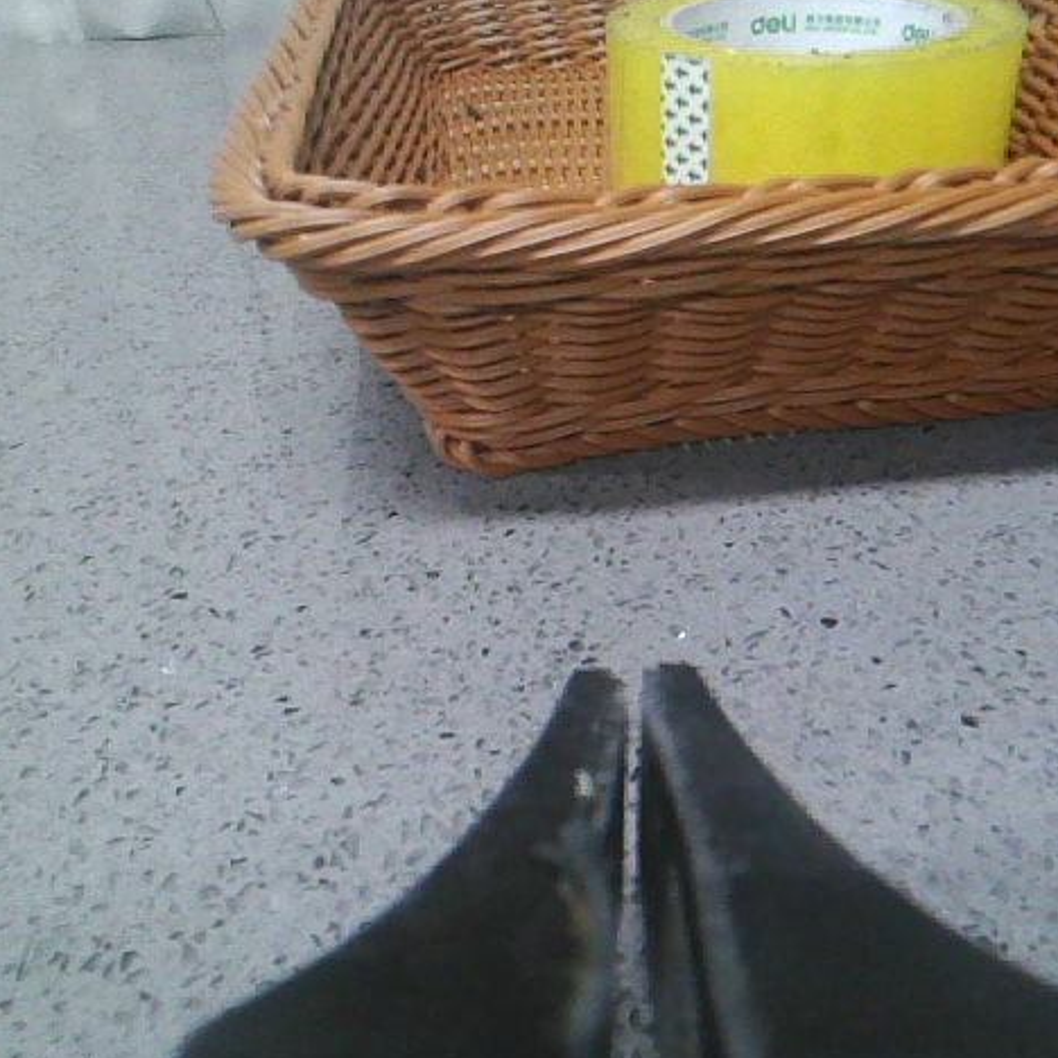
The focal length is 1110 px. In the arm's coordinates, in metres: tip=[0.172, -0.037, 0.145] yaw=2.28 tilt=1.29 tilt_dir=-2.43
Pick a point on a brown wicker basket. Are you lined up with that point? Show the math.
Brown wicker basket: pixel (410, 157)
Where the gripper would land if lowered straight down: (612, 1012)
Gap right in the picture ≈ -0.063 m
Gap up in the picture ≈ 0.252 m
Picture right, in the arm's axes = (cos(yaw), sin(yaw)) = (cos(2.28), sin(2.28)) = (-0.651, 0.759)
Picture up, in the arm's axes = (-sin(yaw), cos(yaw)) = (-0.759, -0.651)
Move = gap right × picture right + gap up × picture up = -0.063 × (-0.651, 0.759) + 0.252 × (-0.759, -0.651) = (-0.150, -0.212) m
Target = tip + move = (0.172, -0.037) + (-0.150, -0.212) = (0.022, -0.249) m
Distance to move = √((-0.150)² + (-0.212)²) = 0.260 m
Lined up (within 0.02 m)? 0.260 ≥ 0.02, so no
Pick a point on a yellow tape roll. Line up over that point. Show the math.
Yellow tape roll: pixel (756, 82)
Where the gripper would land if lowered straight down: (612, 1012)
Gap right in the picture ≈ 0.030 m
Gap up in the picture ≈ 0.192 m
Picture right, in the arm's axes = (cos(yaw), sin(yaw)) = (cos(2.28), sin(2.28)) = (-0.651, 0.759)
Picture up, in the arm's axes = (-sin(yaw), cos(yaw)) = (-0.759, -0.651)
Move = gap right × picture right + gap up × picture up = 0.030 × (-0.651, 0.759) + 0.192 × (-0.759, -0.651) = (-0.165, -0.102) m
Target = tip + move = (0.172, -0.037) + (-0.165, -0.102) = (0.007, -0.139) m
Distance to move = √((-0.165)² + (-0.102)²) = 0.194 m
Lined up already (within 0.02 m)? 0.194 ≥ 0.02, so no
